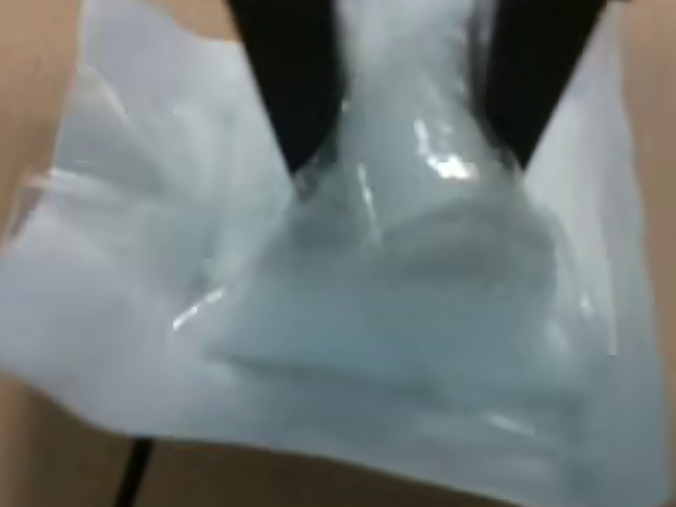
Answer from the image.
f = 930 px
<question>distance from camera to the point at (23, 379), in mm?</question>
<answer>110 millimeters</answer>
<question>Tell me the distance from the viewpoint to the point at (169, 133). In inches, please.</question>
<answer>5.0 inches</answer>
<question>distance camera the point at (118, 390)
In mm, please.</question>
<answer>105 millimeters</answer>
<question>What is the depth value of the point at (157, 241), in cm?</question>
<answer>11.6 centimeters</answer>
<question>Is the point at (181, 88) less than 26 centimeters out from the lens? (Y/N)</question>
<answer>Y</answer>
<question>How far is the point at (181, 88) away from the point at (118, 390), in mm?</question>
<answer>48 millimeters</answer>
